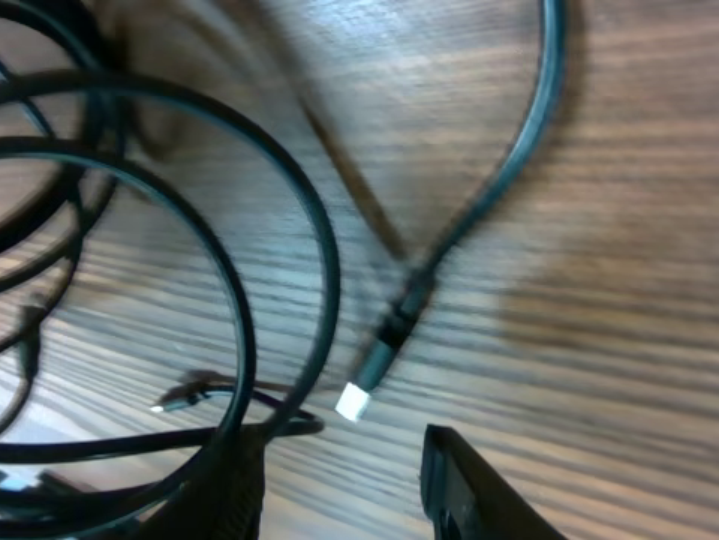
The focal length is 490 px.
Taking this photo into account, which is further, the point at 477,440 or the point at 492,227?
the point at 477,440

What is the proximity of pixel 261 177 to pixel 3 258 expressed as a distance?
15.6 cm

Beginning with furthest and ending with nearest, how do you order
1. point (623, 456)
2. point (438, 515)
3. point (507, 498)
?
point (623, 456)
point (438, 515)
point (507, 498)

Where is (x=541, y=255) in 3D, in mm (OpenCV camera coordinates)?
(33, -3, 89)

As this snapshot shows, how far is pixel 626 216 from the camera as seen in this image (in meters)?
0.079

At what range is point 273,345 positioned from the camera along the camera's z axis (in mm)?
144

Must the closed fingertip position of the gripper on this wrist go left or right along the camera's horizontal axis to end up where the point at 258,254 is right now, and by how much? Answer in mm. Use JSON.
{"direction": "left", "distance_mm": 24}

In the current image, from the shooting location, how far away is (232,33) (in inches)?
3.66

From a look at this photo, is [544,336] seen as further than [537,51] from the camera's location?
Yes

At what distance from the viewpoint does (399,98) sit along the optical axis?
85 millimetres

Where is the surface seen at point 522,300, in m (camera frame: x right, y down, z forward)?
(0.032, 0.006, 0.097)

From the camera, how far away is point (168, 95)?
3.60 inches

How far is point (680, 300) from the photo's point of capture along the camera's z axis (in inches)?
3.25

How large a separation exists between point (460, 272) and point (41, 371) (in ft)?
0.824

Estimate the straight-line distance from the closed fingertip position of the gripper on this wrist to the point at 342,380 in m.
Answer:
0.042

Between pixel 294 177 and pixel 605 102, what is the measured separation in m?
0.057

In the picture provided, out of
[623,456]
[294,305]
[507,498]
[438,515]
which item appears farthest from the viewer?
[294,305]

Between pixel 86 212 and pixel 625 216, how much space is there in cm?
14.2

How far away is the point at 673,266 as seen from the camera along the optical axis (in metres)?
0.080

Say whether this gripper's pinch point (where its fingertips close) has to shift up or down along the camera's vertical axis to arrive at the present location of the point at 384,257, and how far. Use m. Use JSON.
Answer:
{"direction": "up", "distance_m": 0.037}

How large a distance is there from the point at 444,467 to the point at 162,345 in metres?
0.129

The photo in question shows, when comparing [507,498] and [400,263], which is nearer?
[507,498]

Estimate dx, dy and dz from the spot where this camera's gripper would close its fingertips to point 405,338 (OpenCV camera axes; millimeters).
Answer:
(13, -19, 21)

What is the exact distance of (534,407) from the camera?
0.362 ft

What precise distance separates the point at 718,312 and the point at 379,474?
10.8 centimetres

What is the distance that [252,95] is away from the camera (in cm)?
9.9

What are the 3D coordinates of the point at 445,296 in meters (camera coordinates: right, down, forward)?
(0.018, 0.006, 0.105)
